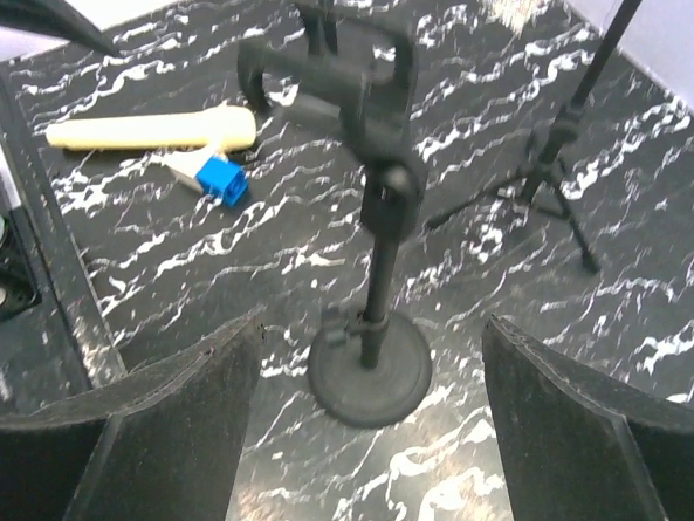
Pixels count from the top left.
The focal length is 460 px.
The distance from the fingertips to the tripod stand at 563,134 is 28.3cm.
